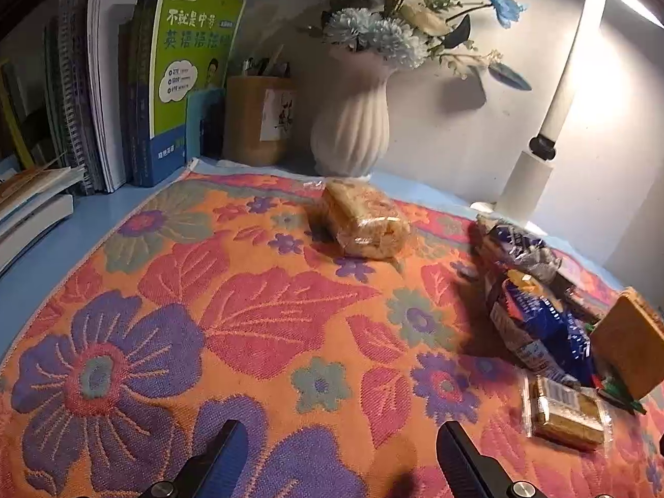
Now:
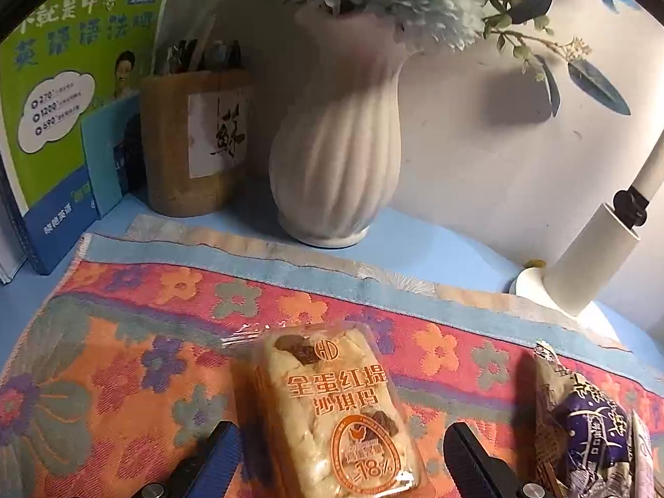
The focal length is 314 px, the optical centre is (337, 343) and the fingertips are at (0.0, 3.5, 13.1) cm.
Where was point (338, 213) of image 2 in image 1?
[353, 160]
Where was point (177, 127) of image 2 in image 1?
[256, 107]
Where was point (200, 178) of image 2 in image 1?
[266, 141]
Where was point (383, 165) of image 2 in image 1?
[379, 132]
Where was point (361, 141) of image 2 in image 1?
[367, 117]
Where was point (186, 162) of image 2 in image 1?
[259, 130]
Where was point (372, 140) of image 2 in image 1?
[373, 117]
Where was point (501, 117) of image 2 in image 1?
[452, 108]
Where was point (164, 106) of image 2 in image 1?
[249, 94]
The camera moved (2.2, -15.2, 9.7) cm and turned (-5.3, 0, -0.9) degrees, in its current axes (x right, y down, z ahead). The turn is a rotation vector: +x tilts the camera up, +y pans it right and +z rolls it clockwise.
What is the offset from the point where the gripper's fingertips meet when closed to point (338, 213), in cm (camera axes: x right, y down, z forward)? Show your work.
In image 1: (353, 160)
Lens distortion: too large to triangulate
Depth by eye ≈ 19.6 cm
Right of the camera ≈ 0.0 cm
Down from the camera ≈ -8.7 cm
Offset = (right, down, depth) − fingertips = (0.0, -8.7, 19.6) − (0.0, 3.5, 13.1) = (0.0, -12.2, 6.5) cm
Between the fingers? no
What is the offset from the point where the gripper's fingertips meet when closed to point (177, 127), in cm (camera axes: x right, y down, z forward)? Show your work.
In image 1: (256, 107)
Lens distortion: too large to triangulate
Depth by eye ≈ 16.2 cm
Right of the camera ≈ -11.4 cm
Down from the camera ≈ -15.4 cm
Offset = (right, down, depth) − fingertips = (-11.4, -15.4, 16.2) − (0.0, 3.5, 13.1) = (-11.4, -18.9, 3.1) cm
Between the fingers? no
